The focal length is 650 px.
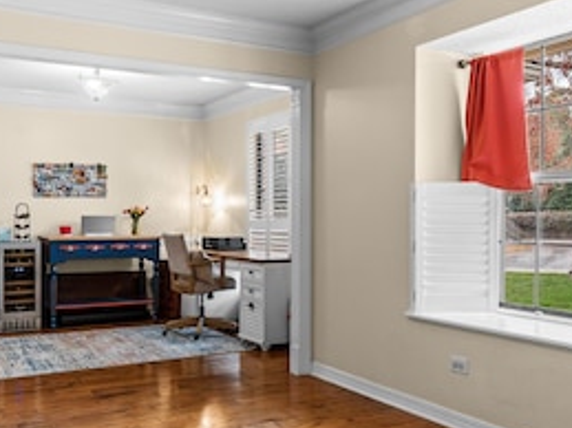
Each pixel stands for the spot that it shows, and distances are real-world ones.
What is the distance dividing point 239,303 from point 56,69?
275cm

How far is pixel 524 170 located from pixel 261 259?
3.01m

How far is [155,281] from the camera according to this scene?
24.0 feet

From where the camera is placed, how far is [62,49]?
394 cm

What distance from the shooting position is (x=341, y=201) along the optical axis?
14.8 ft

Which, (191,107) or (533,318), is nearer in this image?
(533,318)

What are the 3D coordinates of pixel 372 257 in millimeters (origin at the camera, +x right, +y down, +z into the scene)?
(557, 284, 4227)

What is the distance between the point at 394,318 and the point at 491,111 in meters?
1.36

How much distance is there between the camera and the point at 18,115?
7.05 meters

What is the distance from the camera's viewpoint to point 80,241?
6.76 metres

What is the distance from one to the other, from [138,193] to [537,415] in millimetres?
5598

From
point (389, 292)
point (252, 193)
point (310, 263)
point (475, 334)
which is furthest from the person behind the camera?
point (252, 193)

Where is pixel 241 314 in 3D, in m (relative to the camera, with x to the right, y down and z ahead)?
(-0.41, 0.94, 6.06)

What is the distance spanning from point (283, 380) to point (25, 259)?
348 cm

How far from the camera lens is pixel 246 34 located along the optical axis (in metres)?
4.54

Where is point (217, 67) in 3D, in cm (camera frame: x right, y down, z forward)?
(-46, -99, 447)

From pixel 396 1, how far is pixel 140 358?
3.33 m

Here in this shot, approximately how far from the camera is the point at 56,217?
7.25 m

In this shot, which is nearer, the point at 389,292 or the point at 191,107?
the point at 389,292

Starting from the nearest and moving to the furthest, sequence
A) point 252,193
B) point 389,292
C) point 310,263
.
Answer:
point 389,292 → point 310,263 → point 252,193

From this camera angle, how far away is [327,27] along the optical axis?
4.59 m

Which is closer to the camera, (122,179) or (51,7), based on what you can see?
(51,7)

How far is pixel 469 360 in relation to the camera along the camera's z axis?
11.4ft
